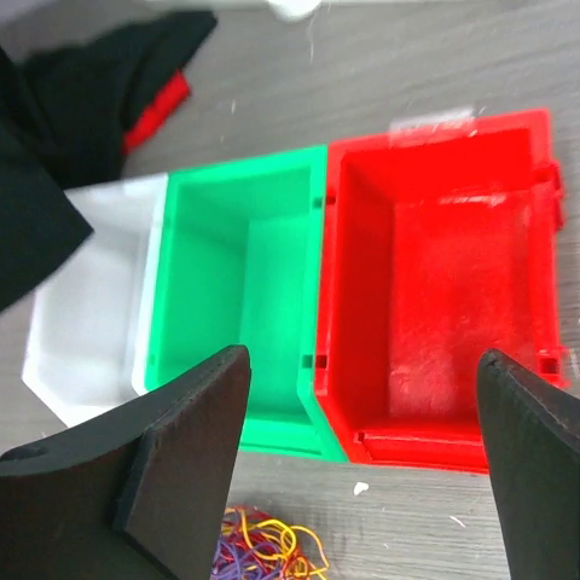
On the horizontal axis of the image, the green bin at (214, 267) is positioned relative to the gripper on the left.
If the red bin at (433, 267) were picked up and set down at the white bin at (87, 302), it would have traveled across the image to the left.
